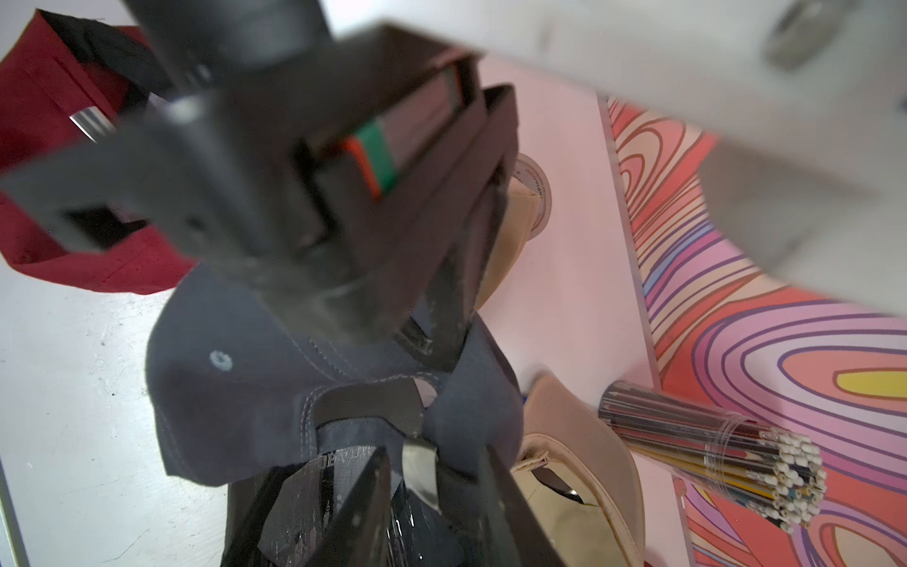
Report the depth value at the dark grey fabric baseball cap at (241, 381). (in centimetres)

13.2 cm

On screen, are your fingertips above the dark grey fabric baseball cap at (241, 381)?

no

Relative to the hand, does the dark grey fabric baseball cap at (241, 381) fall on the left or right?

left

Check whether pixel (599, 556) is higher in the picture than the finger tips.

no

